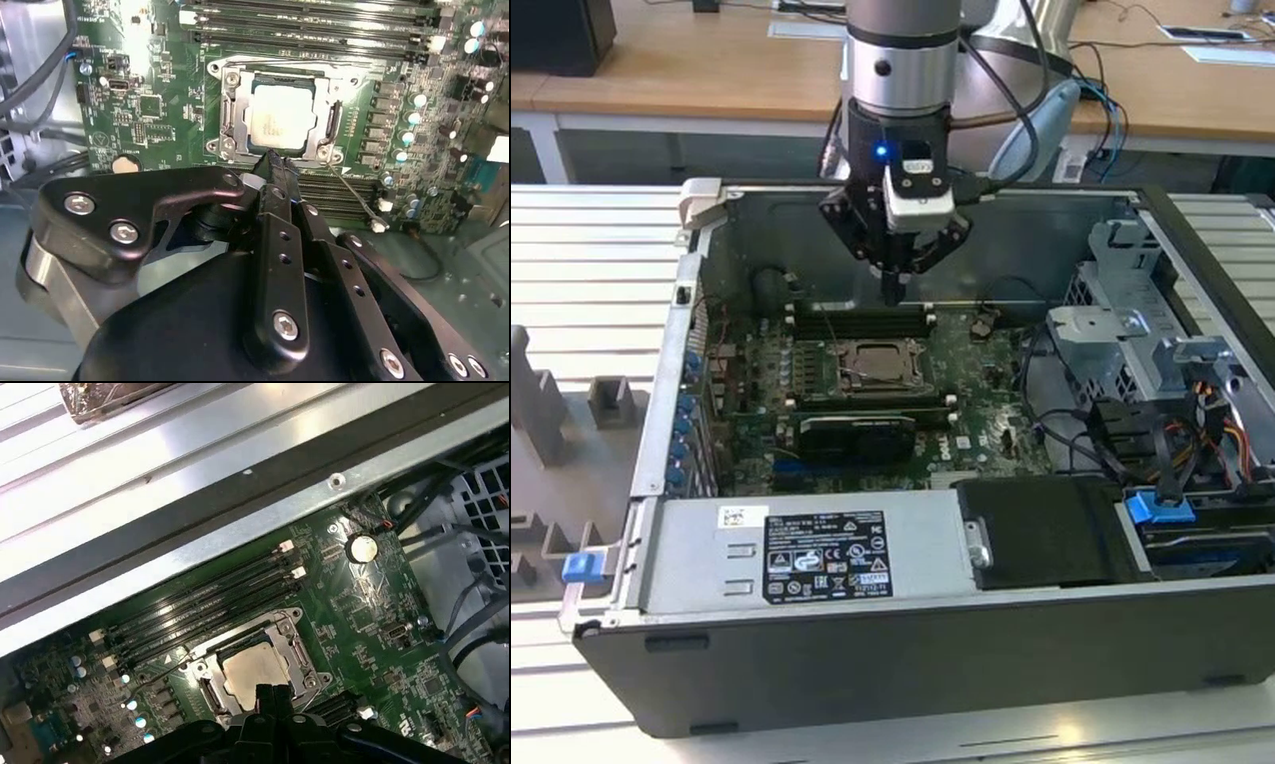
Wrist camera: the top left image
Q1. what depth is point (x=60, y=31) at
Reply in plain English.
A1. Its depth is about 8.5in.

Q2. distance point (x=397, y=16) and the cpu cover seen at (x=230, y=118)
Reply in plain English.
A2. Somewhere around 4.8in.

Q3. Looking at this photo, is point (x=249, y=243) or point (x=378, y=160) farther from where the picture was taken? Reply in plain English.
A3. Farther: point (x=378, y=160)

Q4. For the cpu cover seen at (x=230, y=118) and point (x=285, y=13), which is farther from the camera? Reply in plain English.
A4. It's the cpu cover seen at (x=230, y=118).

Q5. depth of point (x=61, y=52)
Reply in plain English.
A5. It's roughly 7.3in from the lens.

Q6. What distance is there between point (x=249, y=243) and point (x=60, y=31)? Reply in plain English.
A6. Somewhere around 8.6in.

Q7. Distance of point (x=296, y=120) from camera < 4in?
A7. no

